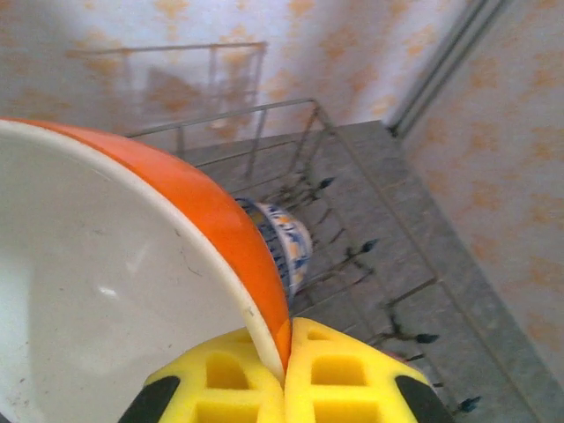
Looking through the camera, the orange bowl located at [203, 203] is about 7 cm away.
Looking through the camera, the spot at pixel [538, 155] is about 47 cm away.
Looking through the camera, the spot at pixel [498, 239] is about 55 cm away.
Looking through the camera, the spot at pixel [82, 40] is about 33 cm away.
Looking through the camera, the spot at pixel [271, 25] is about 39 cm away.
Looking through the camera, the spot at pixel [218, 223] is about 7 cm away.
